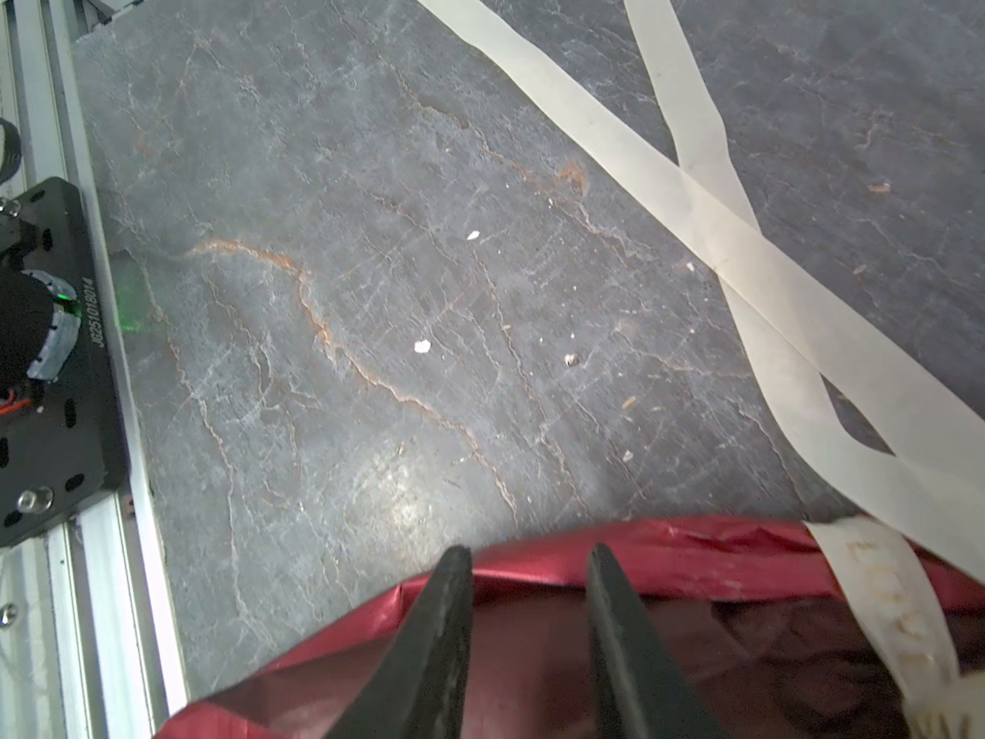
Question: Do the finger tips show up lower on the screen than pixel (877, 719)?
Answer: No.

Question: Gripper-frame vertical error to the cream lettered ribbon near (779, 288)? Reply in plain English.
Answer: It's 1.1 in up in the gripper's frame.

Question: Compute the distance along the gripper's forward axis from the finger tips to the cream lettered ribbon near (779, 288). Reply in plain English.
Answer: 4.5 in.

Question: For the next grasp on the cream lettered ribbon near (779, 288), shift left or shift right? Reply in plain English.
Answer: For the cream lettered ribbon near (779, 288), it's right.

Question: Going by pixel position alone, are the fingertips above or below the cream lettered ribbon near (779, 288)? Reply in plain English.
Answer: The fingertips appear below the cream lettered ribbon near (779, 288) in the image.

